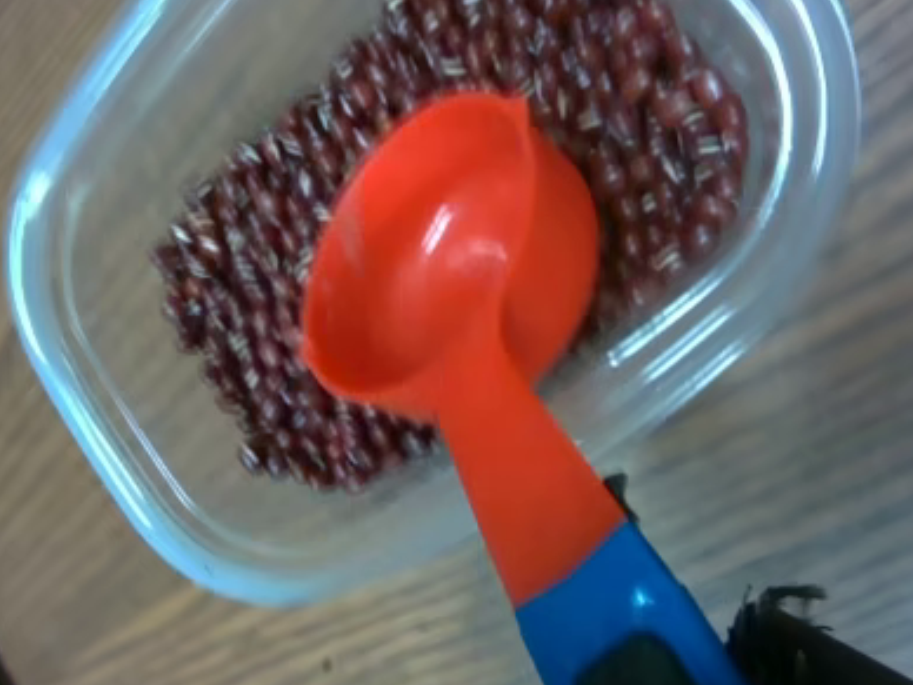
the bowl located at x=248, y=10 lateral side vs the fingertips:
Left
required vertical TCP shift to the bowl, wrist frame:
Up 7.1 centimeters
fingertips to the bowl along approach axis:
9.4 centimeters
